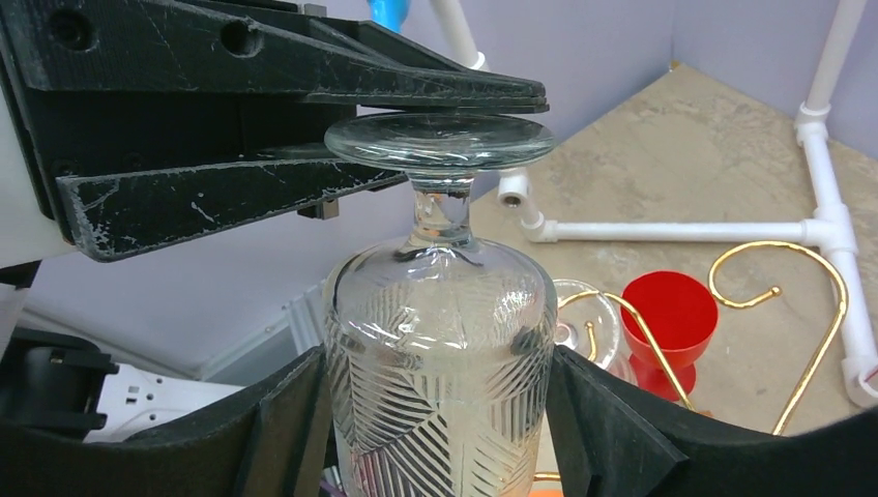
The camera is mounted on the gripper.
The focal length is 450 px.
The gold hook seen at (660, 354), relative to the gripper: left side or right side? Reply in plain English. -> The side of the gripper that the gold hook seen at (660, 354) is on is the right.
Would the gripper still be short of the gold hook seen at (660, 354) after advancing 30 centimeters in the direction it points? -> nope
